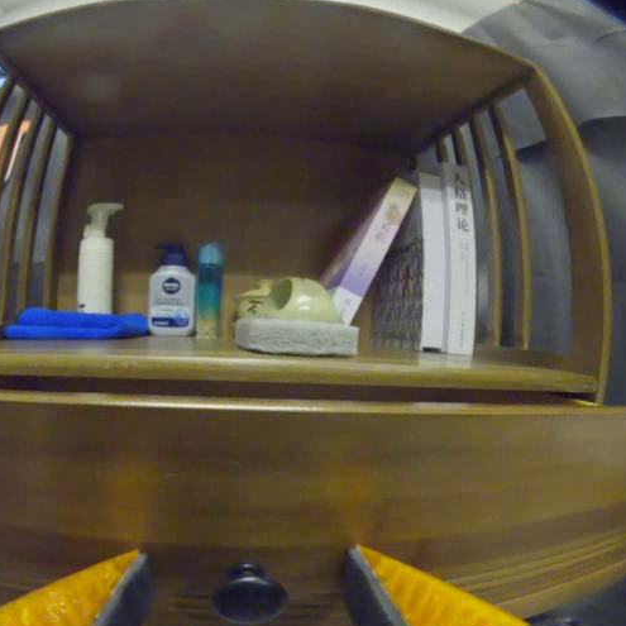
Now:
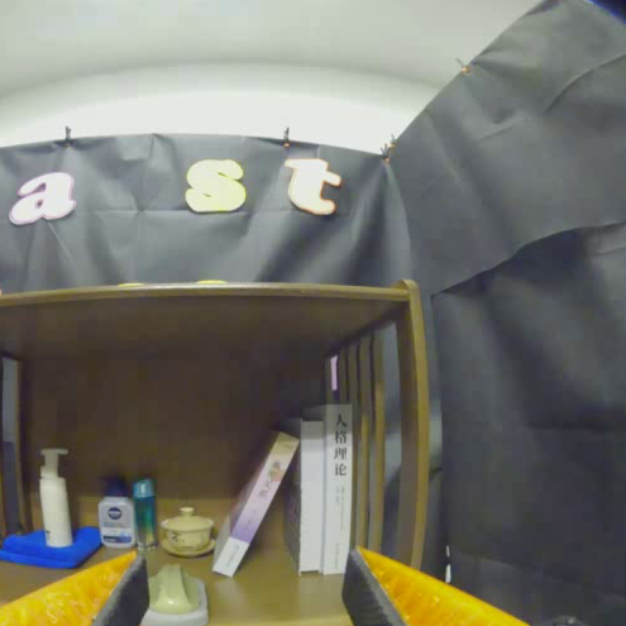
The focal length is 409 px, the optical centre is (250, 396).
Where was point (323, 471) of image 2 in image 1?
[444, 223]
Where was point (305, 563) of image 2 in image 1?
[426, 335]
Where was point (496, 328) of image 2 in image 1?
[559, 189]
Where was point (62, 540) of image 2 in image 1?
[101, 310]
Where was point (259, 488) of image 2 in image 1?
[375, 231]
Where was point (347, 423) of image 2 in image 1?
[465, 182]
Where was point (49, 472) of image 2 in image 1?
[95, 231]
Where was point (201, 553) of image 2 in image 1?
hidden
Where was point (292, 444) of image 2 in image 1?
[410, 191]
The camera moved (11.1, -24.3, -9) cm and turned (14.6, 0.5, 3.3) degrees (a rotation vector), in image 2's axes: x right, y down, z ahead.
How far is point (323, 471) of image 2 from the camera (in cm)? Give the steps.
In image 1: (444, 223)
Lens distortion: too large to triangulate
Depth ~ 51.4 cm
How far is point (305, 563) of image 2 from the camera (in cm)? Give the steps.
In image 1: (426, 335)
Lens distortion: too large to triangulate
Depth ~ 50.6 cm
